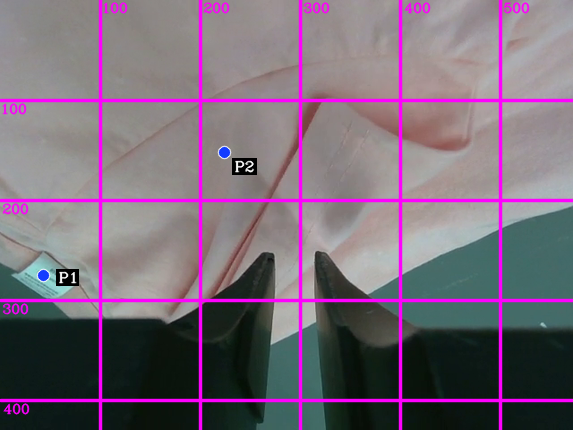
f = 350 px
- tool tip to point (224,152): 0.057 meters
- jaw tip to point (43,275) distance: 0.152 meters
